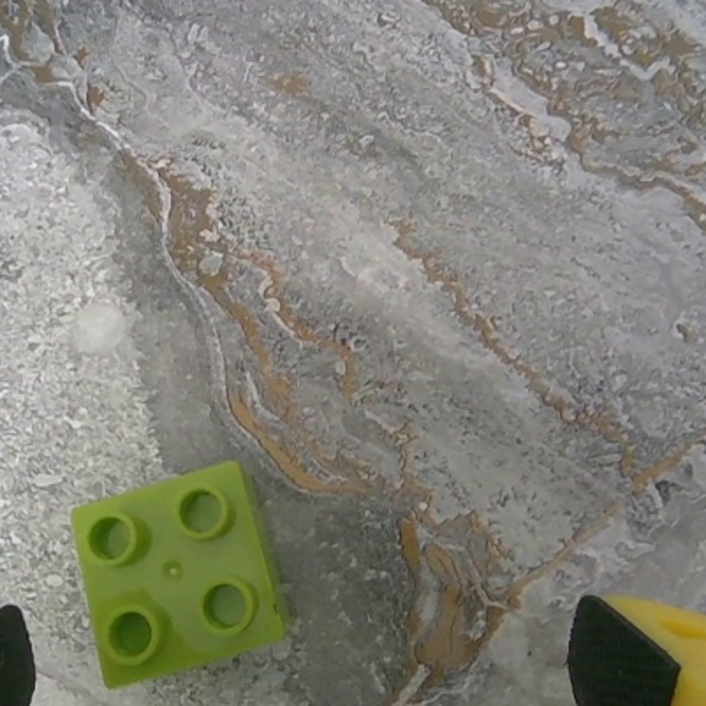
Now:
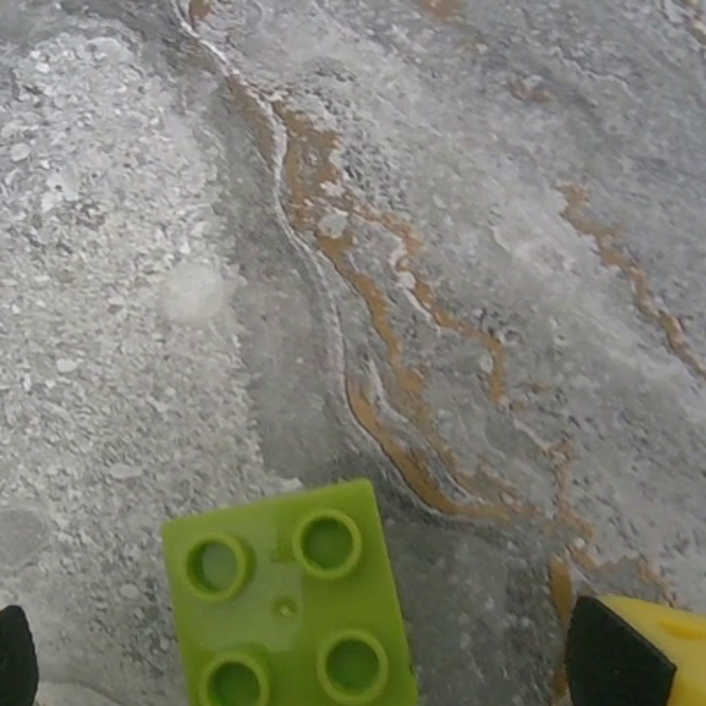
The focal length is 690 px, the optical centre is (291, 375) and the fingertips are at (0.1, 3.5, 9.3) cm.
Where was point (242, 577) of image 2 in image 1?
[134, 545]
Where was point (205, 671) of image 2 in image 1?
[106, 622]
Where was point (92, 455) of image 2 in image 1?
[18, 469]
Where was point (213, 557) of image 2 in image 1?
[113, 533]
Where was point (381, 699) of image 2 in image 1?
[249, 629]
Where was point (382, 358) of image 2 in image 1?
[256, 369]
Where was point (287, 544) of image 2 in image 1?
[170, 516]
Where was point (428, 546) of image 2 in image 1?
[301, 520]
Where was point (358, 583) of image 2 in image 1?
[227, 540]
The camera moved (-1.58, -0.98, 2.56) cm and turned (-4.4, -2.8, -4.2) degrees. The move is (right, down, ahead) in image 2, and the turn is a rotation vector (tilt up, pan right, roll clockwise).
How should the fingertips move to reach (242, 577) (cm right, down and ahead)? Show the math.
Match in image 1: (134, 545)
Lens distortion: small
With the camera's turn undone = (134, 545) rotated by (4.4, 2.8, 4.2) degrees = (161, 478)
Disparity in y = 478 - 577 = -99 px
Pixels from centre = 478 - 375 = 103 px
Depth = (focal length · move down - pixels from centre · move ahead) / disparity = (690 · (-0.98) - 103 · 2.56) / (-99) = (-676.2 - 263.68) / (-99) = -939.88 / (-99) = 9.5 cm
Right of the camera = (x - centre x) · depth / focal length = (242 - 291) · 9.5 / 690 = -0.7 cm
Down from the camera = (y - centre y) · depth / focal length = (577 - 375) · 9.5 / 690 = 2.8 cm
From the fingertips = (right, down, depth) - fingertips = (-0.7, 2.8, 9.5) - (0.1, 3.5, 9.3) = (-0.8, -0.7, 0.2) cm
Between the fingers? yes
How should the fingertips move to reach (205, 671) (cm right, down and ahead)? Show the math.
Match in image 1: (106, 622)
Lens distortion: small
With the camera's turn undone = (106, 622) rotated by (4.4, 2.8, 4.2) degrees = (131, 549)
Disparity in y = 549 - 671 = -122 px
Pixels from centre = 549 - 375 = 174 px
Depth = (focal length · move down - pixels from centre · move ahead) / disparity = (690 · (-0.98) - 174 · 2.56) / (-122) = (-676.2 - 445.44) / (-122) = -1121.64 / (-122) = 9.2 cm
Right of the camera = (x - centre x) · depth / focal length = (205 - 291) · 9.2 / 690 = -1.1 cm
Down from the camera = (y - centre y) · depth / focal length = (671 - 375) · 9.2 / 690 = 3.9 cm
From the fingertips = (right, down, depth) - fingertips = (-1.1, 3.9, 9.2) - (0.1, 3.5, 9.3) = (-1.2, 0.4, -0.1) cm
Between the fingers? yes
